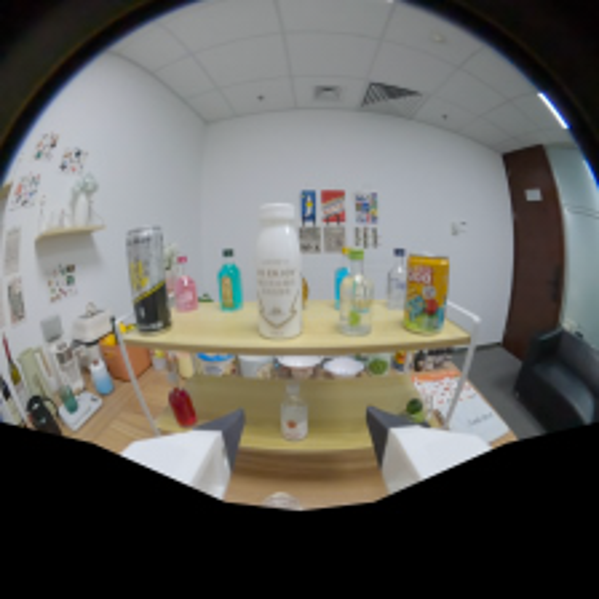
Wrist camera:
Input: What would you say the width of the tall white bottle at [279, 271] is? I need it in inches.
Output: Roughly 1.8 in.
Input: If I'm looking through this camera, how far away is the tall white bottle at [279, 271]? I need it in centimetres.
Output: Roughly 24.1 cm.
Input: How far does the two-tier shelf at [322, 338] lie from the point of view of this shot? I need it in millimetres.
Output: Roughly 262 mm.
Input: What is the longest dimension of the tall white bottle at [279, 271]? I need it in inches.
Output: Roughly 5.7 in.
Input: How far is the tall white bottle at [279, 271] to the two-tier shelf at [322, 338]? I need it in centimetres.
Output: Roughly 8.9 cm.
